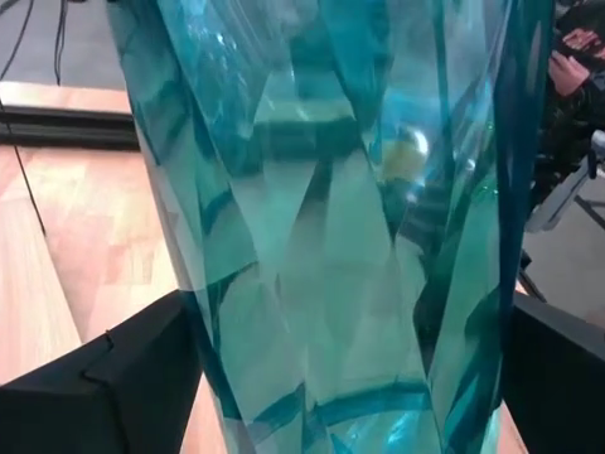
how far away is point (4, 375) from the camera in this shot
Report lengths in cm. Point (4, 375) appears at a camera distance of 26.9 centimetres.
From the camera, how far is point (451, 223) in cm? The distance from the camera to point (451, 223) comes out to 6.6 centimetres.
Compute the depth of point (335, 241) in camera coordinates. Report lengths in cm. In camera coordinates, point (335, 241) has a depth of 6.7 centimetres.
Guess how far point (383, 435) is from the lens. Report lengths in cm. The distance between the lens and point (383, 435) is 7.8 centimetres.
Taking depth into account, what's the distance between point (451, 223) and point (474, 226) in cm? In the real scene, point (451, 223) and point (474, 226) are separated by 0.4 centimetres, point to point.
